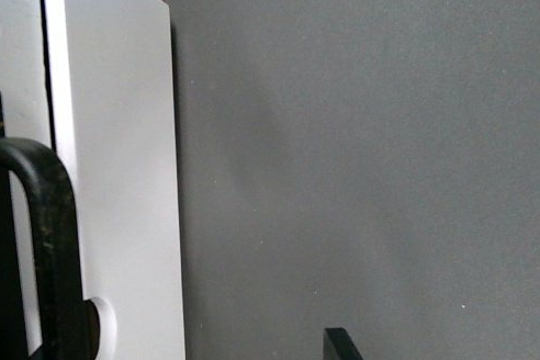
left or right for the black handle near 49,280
left
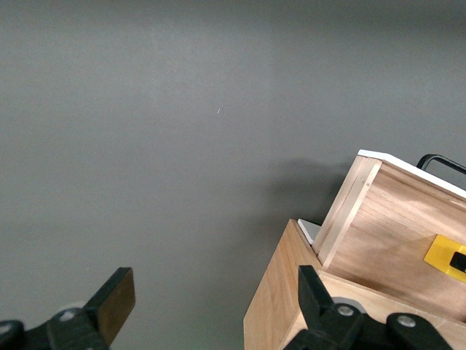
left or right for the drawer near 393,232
right
